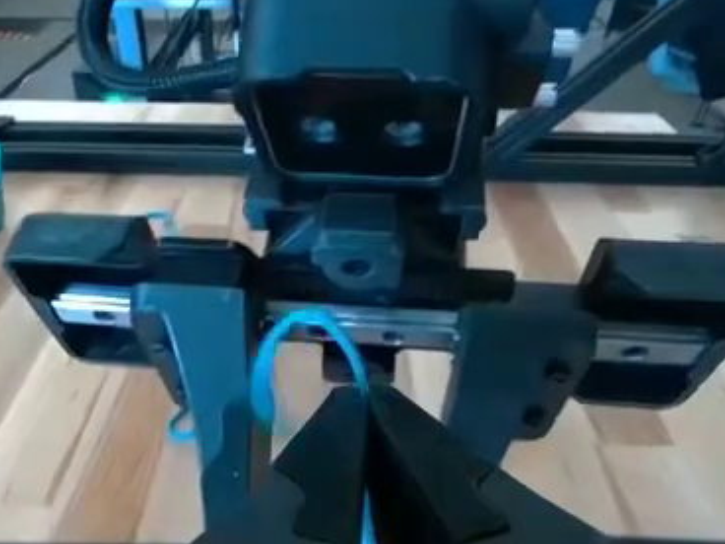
### The spot at pixel column 375, row 513 is how far from the camera, in inches? Answer in JSON.
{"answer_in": 3.5}

### Which is the closer of the two, the spot at pixel column 521, row 332 or the spot at pixel column 16, row 324? Answer in JSON.
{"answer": "spot at pixel column 521, row 332"}

### Seen from the camera, which is farther off, the spot at pixel column 95, row 247 or the spot at pixel column 357, row 117? Answer in JSON.
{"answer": "spot at pixel column 95, row 247"}

### What's the depth of the spot at pixel column 320, row 349 in this frame, in inches? Answer in JSON.
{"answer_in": 15.1}

### Depth estimate for the spot at pixel column 414, row 95, please. Measure in inches. Answer in JSON.
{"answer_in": 4.9}

### In the actual world, the spot at pixel column 16, row 324 is how far from the spot at pixel column 521, row 332, in inches? Answer in JSON.
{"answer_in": 13.9}

